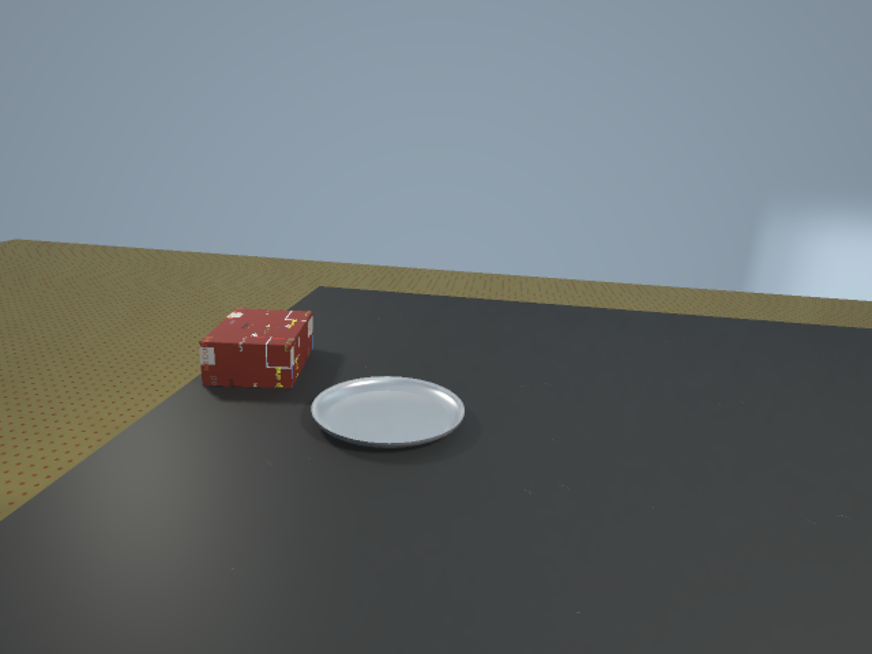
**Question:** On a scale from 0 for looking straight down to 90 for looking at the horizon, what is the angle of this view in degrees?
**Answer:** 72°

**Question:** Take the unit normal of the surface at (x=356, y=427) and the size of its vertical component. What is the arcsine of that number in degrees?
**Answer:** 90°

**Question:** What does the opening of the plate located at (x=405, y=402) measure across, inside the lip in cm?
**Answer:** 15.5 centimetres

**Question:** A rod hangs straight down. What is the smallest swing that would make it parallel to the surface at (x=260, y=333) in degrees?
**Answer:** 90°

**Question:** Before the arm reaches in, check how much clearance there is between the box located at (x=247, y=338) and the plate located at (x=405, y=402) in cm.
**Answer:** 5.2 centimetres

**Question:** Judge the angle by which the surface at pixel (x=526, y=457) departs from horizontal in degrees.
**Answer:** 0°

